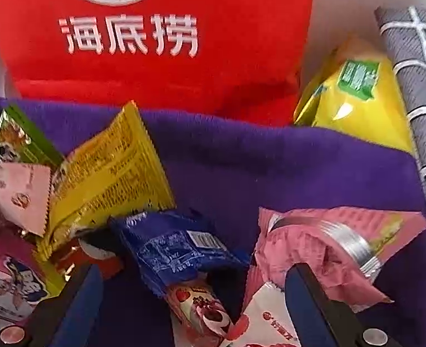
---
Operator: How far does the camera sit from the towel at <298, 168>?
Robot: approx. 21.9 cm
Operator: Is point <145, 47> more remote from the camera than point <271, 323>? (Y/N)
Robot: Y
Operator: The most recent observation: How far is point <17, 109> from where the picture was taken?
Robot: approx. 18.6 cm
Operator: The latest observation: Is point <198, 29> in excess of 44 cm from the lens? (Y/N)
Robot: N
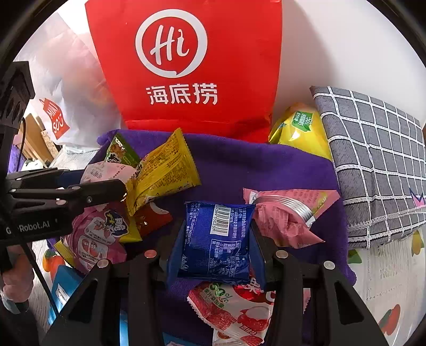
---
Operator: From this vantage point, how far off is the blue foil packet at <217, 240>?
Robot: approx. 10.2 cm
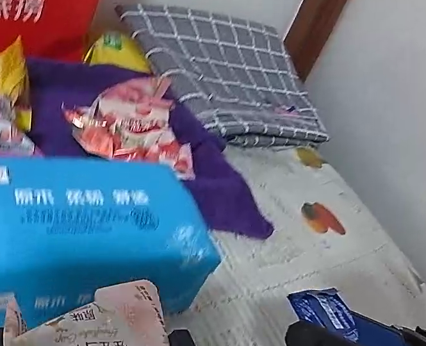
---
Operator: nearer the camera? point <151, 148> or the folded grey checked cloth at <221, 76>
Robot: point <151, 148>
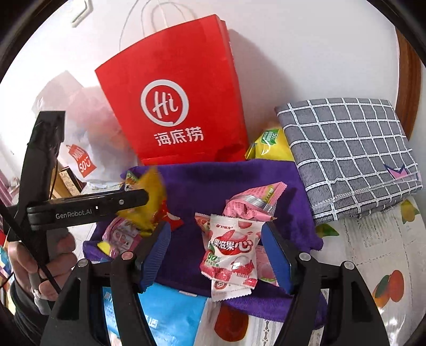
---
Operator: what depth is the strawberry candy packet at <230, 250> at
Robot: approx. 15.7 cm
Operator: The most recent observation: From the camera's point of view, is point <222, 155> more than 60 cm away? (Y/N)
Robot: N
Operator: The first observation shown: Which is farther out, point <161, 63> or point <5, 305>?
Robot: point <161, 63>
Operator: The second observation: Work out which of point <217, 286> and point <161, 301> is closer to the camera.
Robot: point <217, 286>
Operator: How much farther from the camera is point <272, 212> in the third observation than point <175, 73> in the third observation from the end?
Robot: 26.6 cm
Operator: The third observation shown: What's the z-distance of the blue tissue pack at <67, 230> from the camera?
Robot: approx. 18.2 cm
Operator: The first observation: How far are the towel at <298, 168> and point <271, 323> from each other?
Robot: approx. 11.4 cm
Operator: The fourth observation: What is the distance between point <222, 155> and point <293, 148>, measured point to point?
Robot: approx. 12.1 cm
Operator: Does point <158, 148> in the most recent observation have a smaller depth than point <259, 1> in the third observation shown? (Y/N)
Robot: Y
